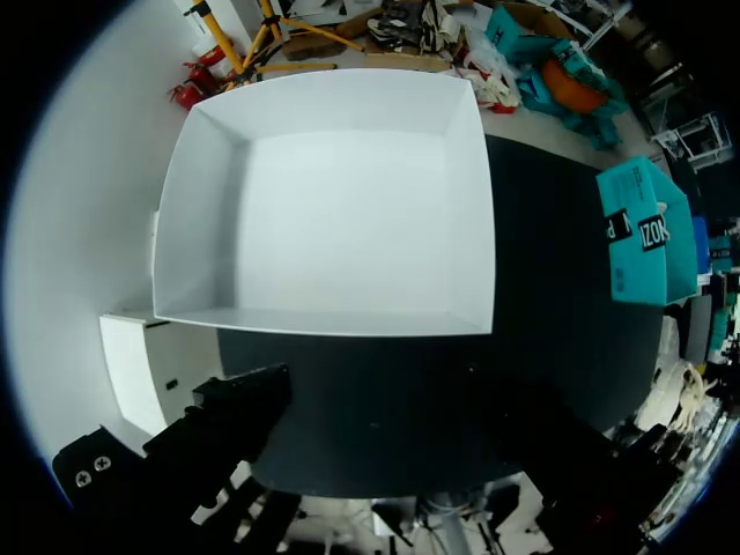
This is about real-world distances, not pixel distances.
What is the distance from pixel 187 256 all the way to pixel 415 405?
1.349 ft

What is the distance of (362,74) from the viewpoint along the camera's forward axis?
211mm

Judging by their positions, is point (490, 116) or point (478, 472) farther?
point (490, 116)

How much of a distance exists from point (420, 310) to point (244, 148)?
409mm

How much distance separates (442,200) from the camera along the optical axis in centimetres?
34.4

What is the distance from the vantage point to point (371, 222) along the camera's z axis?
0.344 meters

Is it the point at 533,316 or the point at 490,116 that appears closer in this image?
the point at 533,316

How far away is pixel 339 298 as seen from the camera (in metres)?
0.346

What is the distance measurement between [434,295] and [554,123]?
1787 mm

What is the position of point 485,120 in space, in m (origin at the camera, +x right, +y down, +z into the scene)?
(0.625, -0.939, 1.074)

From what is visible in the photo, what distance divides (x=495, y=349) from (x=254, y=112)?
52.4cm

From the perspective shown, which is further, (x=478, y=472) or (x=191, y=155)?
(x=478, y=472)

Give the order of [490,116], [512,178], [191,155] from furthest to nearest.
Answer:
[490,116], [512,178], [191,155]

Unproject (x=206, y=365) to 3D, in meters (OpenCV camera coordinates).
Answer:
(-0.858, 0.414, 0.967)

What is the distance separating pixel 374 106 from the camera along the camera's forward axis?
0.917 feet

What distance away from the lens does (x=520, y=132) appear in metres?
1.082

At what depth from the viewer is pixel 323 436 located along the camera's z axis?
0.349 meters

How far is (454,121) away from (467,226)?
6.34 inches

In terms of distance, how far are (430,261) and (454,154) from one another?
6.34 inches

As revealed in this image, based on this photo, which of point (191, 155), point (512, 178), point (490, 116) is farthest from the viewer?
point (490, 116)

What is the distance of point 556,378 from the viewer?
348 millimetres

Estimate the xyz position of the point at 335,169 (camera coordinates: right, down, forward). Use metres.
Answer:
(-0.062, -0.176, 0.342)

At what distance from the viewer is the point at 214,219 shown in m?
0.328
